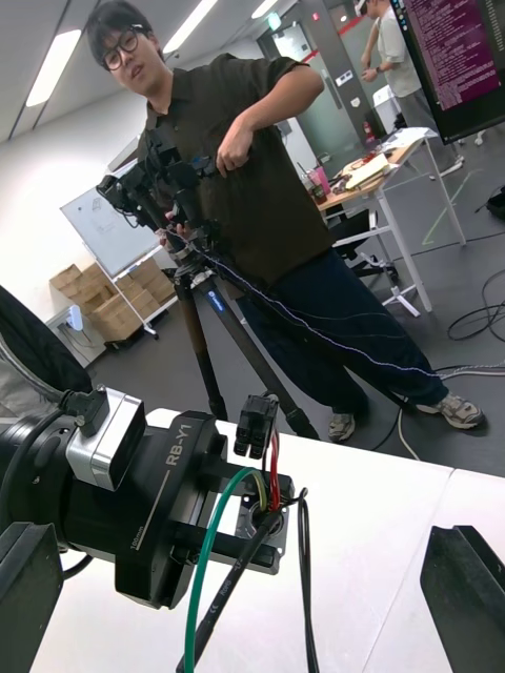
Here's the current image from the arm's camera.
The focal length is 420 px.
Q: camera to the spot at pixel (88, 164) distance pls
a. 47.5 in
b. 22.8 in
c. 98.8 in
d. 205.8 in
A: d.
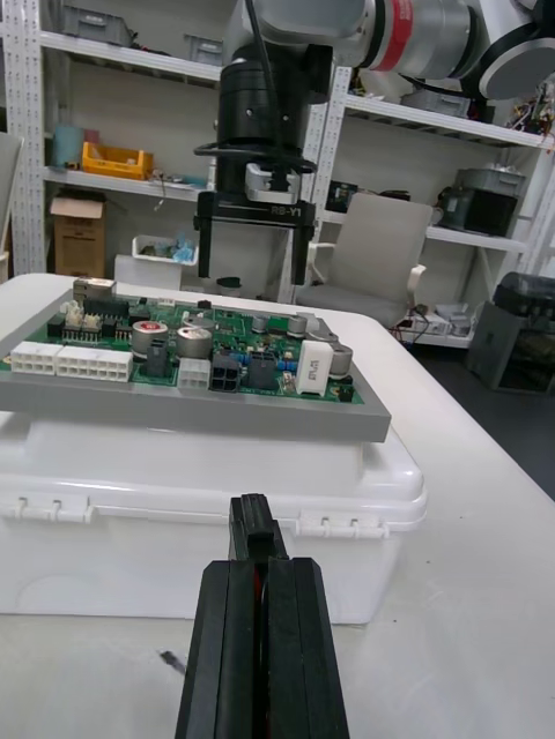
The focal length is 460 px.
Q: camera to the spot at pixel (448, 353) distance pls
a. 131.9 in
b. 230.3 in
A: a.
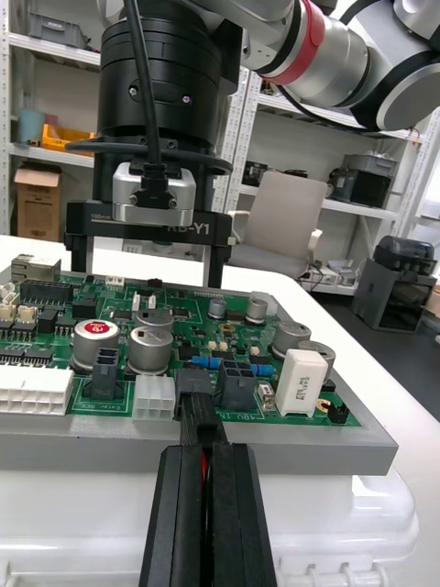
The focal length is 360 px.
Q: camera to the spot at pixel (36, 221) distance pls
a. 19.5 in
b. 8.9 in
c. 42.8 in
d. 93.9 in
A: d.
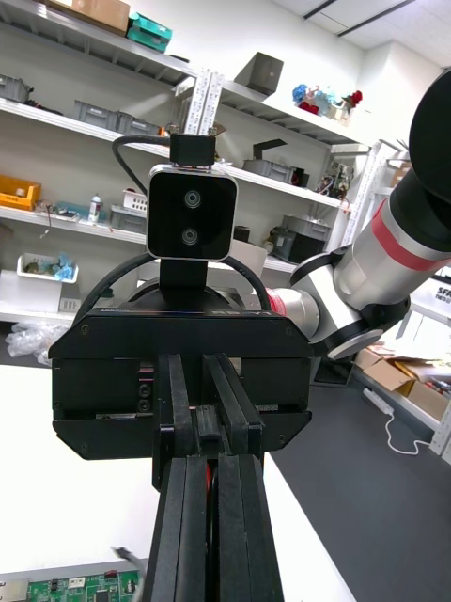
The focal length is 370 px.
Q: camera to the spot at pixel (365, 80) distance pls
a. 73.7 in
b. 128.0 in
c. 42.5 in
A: b.
